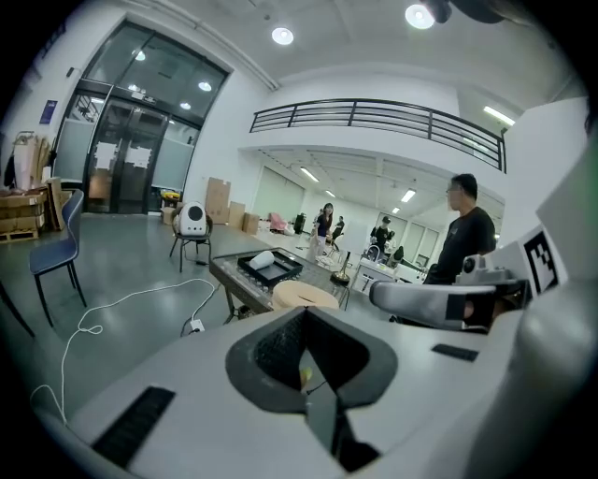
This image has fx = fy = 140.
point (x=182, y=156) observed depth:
2.65 m
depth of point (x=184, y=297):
1.01 m
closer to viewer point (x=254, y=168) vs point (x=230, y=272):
point (x=230, y=272)
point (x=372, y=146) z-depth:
2.01 m
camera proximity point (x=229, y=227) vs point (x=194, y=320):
point (x=194, y=320)
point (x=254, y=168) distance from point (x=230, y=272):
4.77 m
